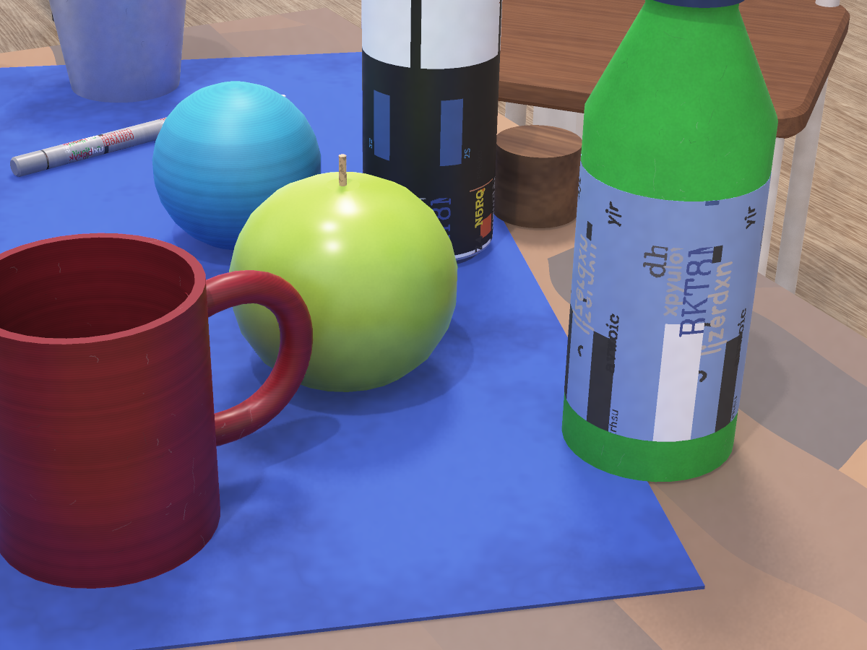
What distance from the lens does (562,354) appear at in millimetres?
527

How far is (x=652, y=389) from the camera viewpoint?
442mm

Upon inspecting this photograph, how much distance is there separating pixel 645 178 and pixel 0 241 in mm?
301

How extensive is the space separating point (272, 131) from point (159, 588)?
21.2 cm

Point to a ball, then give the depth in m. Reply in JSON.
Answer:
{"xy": [230, 157], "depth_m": 0.554}

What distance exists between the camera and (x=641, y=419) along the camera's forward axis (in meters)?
0.448

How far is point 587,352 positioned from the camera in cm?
45.1

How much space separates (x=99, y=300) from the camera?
1.427ft

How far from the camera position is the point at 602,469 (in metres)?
0.463

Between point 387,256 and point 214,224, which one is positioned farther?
point 214,224

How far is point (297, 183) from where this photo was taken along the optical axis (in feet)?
1.597

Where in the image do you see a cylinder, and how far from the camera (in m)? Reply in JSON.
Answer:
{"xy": [537, 176], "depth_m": 0.609}

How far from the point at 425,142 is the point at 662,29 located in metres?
0.165

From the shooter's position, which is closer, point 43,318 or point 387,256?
point 43,318

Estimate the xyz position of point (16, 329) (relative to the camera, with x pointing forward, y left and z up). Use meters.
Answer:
(0.425, 0.120, -0.001)

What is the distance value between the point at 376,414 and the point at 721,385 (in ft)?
0.377

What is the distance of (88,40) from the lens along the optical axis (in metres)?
0.724

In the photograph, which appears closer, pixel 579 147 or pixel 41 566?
pixel 41 566

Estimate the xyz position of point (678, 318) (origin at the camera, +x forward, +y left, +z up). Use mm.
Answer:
(430, -71, 2)
